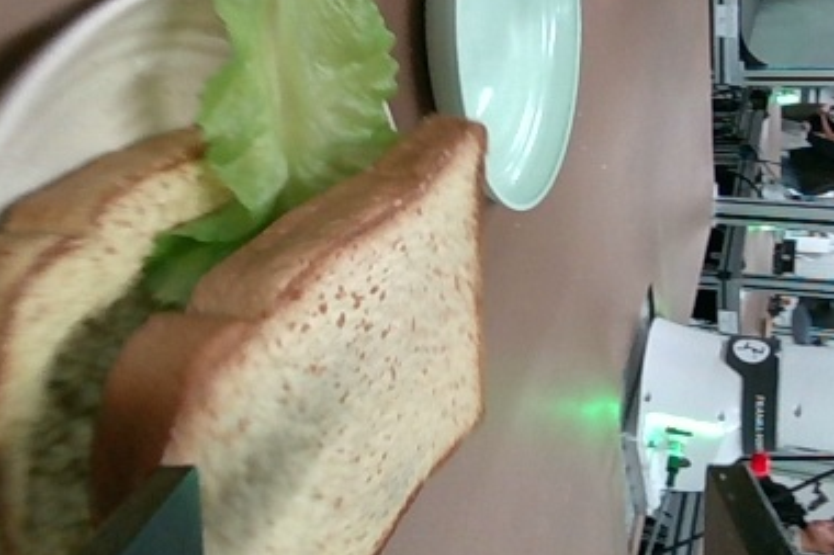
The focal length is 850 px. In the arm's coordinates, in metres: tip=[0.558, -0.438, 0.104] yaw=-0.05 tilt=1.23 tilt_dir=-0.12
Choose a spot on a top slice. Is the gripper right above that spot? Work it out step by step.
Top slice: pixel (334, 406)
Where the gripper would land: (256, 446)
Error right in the picture: about 0.028 m
Error up in the picture: about -0.004 m
Picture right, in the arm's axes = (cos(yaw), sin(yaw)) = (cos(-0.05), sin(-0.05)) = (0.999, -0.050)
Picture up, in the arm's axes = (-sin(yaw), cos(yaw)) = (0.050, 0.999)
Move = error right * picture right + error up * picture up = 0.028 * (0.999, -0.050) + (-0.004) * (0.050, 0.999) = (0.028, -0.005) m
Target = tip + move = (0.558, -0.438) + (0.028, -0.005) = (0.586, -0.443) m
Distance to move = sqrt(0.028^2 + (-0.005)^2) = 0.028 m
Lined up (within 0.02 m)? 0.028 >= 0.02, so no
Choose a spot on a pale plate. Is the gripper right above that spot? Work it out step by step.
Pale plate: pixel (62, 104)
Where the gripper would land: (256, 446)
Error right in the picture: about 0.010 m, after correcting for the viewing angle (in raw pixels, the point is left of the landing spot)
Error up in the picture: about 0.071 m
Picture right, in the arm's axes = (cos(yaw), sin(yaw)) = (cos(-0.05), sin(-0.05)) = (0.999, -0.050)
Picture up, in the arm's axes = (-sin(yaw), cos(yaw)) = (0.050, 0.999)
Move = error right * picture right + error up * picture up = 0.010 * (0.999, -0.050) + 0.071 * (0.050, 0.999) = (0.014, 0.070) m
Target = tip + move = (0.558, -0.438) + (0.014, 0.070) = (0.572, -0.368) m
Distance to move = sqrt(0.014^2 + 0.070^2) = 0.071 m
Lined up (within 0.02 m)? 0.071 >= 0.02, so no
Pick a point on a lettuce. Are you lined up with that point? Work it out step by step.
Lettuce: pixel (288, 80)
Where the gripper would land: (256, 446)
Error right in the picture: about 0.060 m
Error up in the picture: about 0.073 m
Picture right, in the arm's axes = (cos(yaw), sin(yaw)) = (cos(-0.05), sin(-0.05)) = (0.999, -0.050)
Picture up, in the arm's axes = (-sin(yaw), cos(yaw)) = (0.050, 0.999)
Move = error right * picture right + error up * picture up = 0.060 * (0.999, -0.050) + 0.073 * (0.050, 0.999) = (0.064, 0.070) m
Target = tip + move = (0.558, -0.438) + (0.064, 0.070) = (0.622, -0.368) m
Distance to move = sqrt(0.064^2 + 0.070^2) = 0.095 m
Lined up (within 0.02 m)? 0.095 >= 0.02, so no
